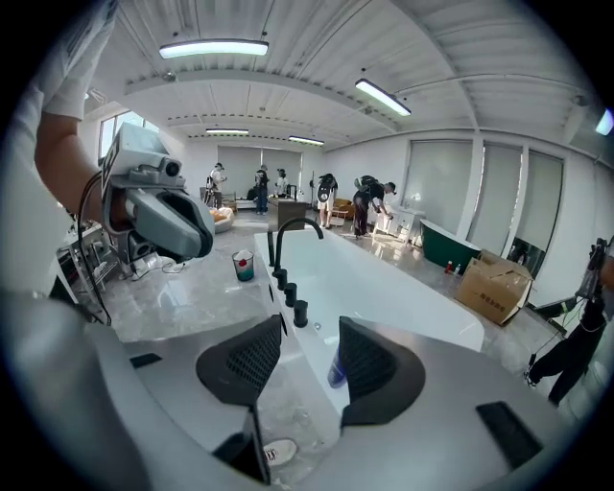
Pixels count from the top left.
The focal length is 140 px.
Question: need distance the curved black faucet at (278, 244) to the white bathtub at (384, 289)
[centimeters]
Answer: 73.8 centimeters.

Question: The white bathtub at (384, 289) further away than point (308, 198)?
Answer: No.

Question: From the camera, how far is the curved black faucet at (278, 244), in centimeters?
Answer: 64.6 centimeters.

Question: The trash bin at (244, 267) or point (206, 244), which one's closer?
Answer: Point (206, 244).

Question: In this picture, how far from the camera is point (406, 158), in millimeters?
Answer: 2962 millimeters.

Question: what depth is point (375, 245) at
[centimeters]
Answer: 296.6 centimeters.

